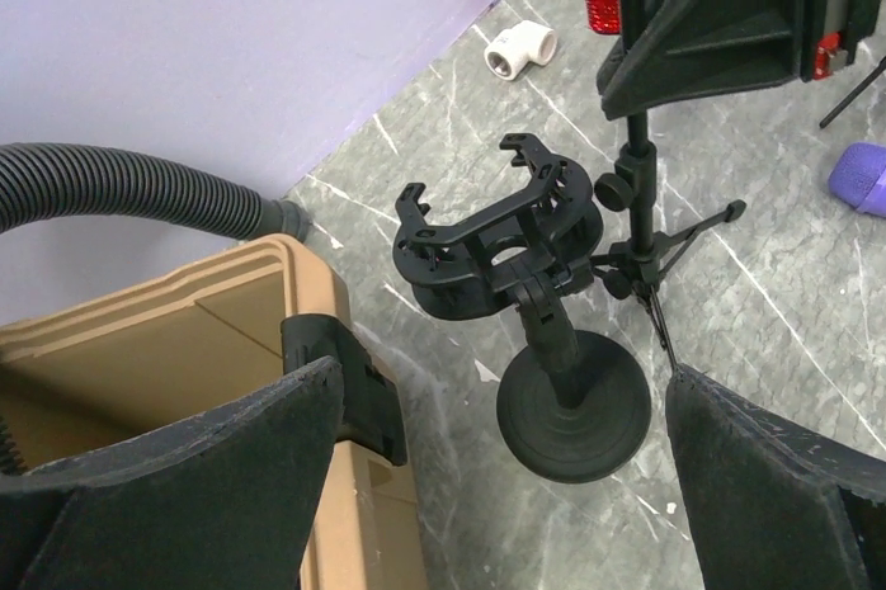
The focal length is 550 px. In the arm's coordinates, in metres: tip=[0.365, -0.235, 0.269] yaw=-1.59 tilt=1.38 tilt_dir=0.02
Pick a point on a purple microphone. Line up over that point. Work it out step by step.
Purple microphone: at (881, 180)
Going straight down, the gripper lands at: (586, 507)
Error right in the image ≈ 0.223 m
Error up in the image ≈ 0.208 m
Image right, in the arm's axes = (cos(yaw), sin(yaw)) = (cos(-1.59), sin(-1.59)) = (-0.019, -1.000)
Image up, in the arm's axes = (-sin(yaw), cos(yaw)) = (1.000, -0.019)
Move = error right × image right + error up × image up = 0.223 × (-0.019, -1.000) + 0.208 × (1.000, -0.019) = (0.204, -0.227) m
New position = tip + move = (0.365, -0.235) + (0.204, -0.227) = (0.569, -0.462) m
Length of the move = √(0.204² + (-0.227)²) = 0.305 m
Lined up to begin with (within 0.02 m)? 0.305 ≥ 0.02, so no
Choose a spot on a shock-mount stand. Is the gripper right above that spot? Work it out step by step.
Shock-mount stand: at (574, 396)
Going straight down, the gripper lands at: (586, 507)
Error right in the image ≈ -0.002 m
Error up in the image ≈ 0.068 m
Image right, in the arm's axes = (cos(yaw), sin(yaw)) = (cos(-1.59), sin(-1.59)) = (-0.019, -1.000)
Image up, in the arm's axes = (-sin(yaw), cos(yaw)) = (1.000, -0.019)
Move = error right × image right + error up × image up = -0.002 × (-0.019, -1.000) + 0.068 × (1.000, -0.019) = (0.068, 0.001) m
New position = tip + move = (0.365, -0.235) + (0.068, 0.001) = (0.433, -0.234) m
Length of the move = √(0.068² + 0.001²) = 0.068 m
Lined up (within 0.02 m)? 0.068 ≥ 0.02, so no
